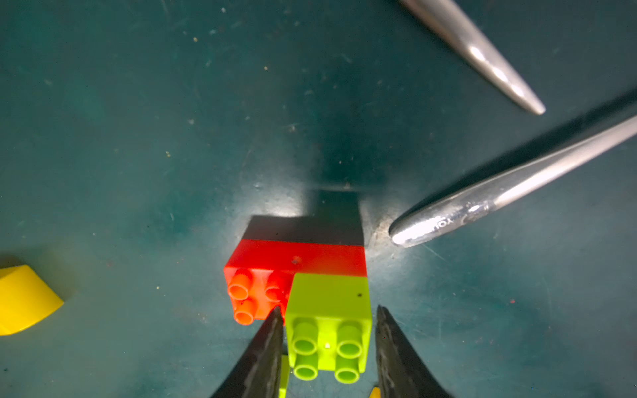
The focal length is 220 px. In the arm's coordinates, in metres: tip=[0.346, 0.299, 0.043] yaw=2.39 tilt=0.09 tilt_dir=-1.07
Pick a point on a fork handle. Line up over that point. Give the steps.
Fork handle: pixel (448, 224)
Spot straight below the gripper: (324, 322)
Gap right in the image ≈ 0.053 m
Gap up in the image ≈ 0.034 m
Image right, in the arm's axes = (cos(yaw), sin(yaw)) = (cos(2.39), sin(2.39)) = (-0.731, 0.683)
Image up, in the arm's axes = (-sin(yaw), cos(yaw)) = (-0.683, -0.731)
Move = gap right * image right + gap up * image up = 0.053 * (-0.731, 0.683) + 0.034 * (-0.683, -0.731) = (-0.062, 0.011) m
Goal = tip + move = (0.346, 0.299) + (-0.062, 0.011) = (0.284, 0.310) m
Distance to move = sqrt((-0.062)^2 + 0.011^2) = 0.063 m
Lined up to begin with (within 0.02 m)? 0.063 >= 0.02, so no
